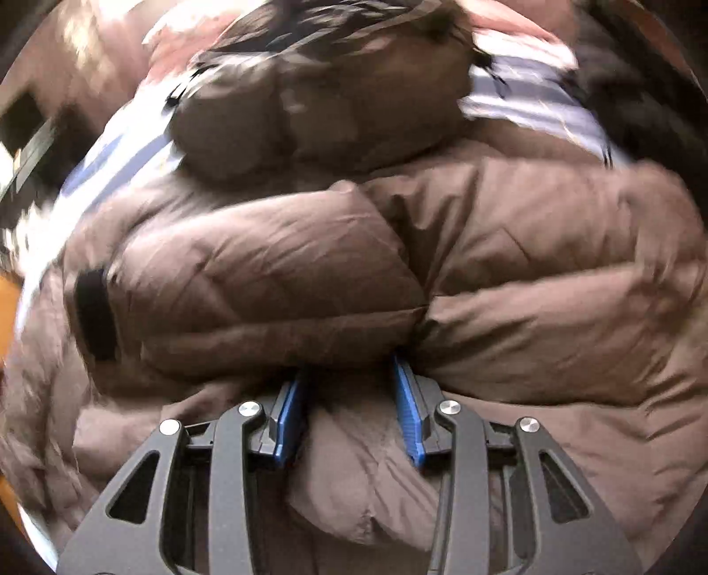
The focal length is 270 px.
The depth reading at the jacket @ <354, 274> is 8.4 cm.
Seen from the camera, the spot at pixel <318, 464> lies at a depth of 7.4 cm.
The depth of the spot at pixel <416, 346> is 9.5 cm.
